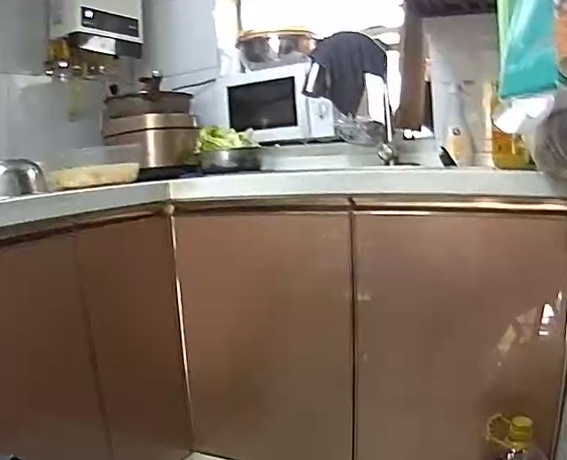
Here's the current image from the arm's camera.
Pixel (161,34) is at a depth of 1.90 meters.
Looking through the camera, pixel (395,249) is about 1.08 meters away.
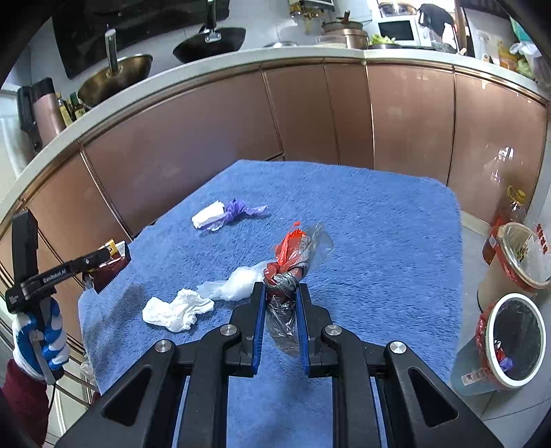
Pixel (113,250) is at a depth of 0.23 meters.
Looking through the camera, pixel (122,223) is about 0.48 meters away.
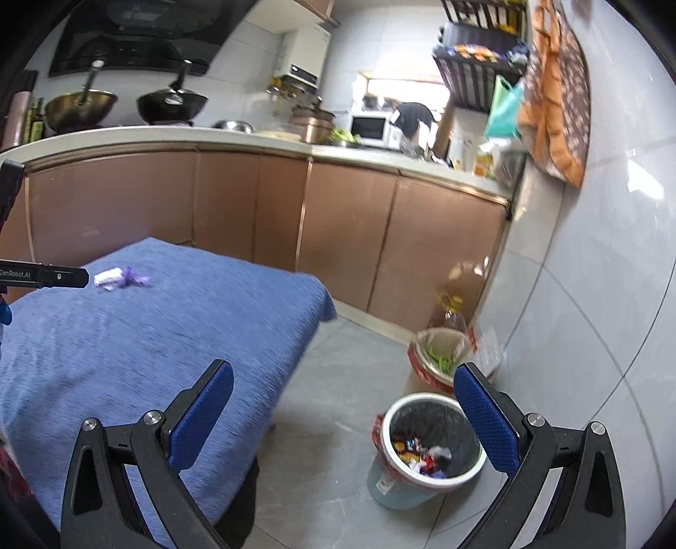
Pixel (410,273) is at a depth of 1.06 meters.
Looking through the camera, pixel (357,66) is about 1.35 meters away.
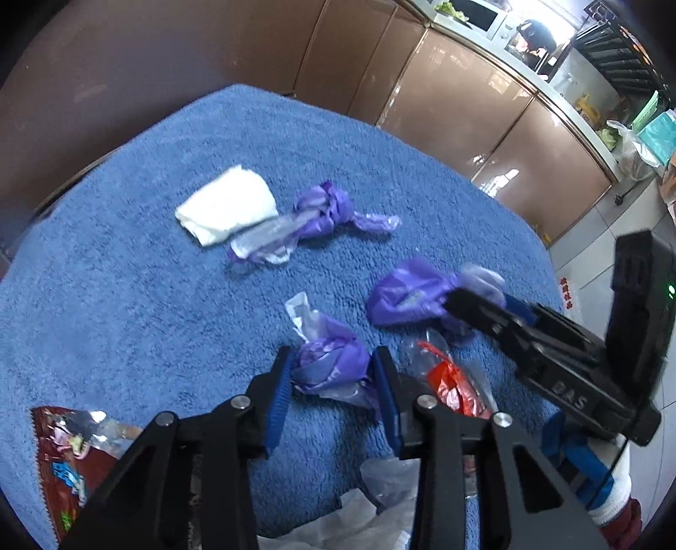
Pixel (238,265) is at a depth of 0.15 meters.
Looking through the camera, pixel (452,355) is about 0.17 meters away.
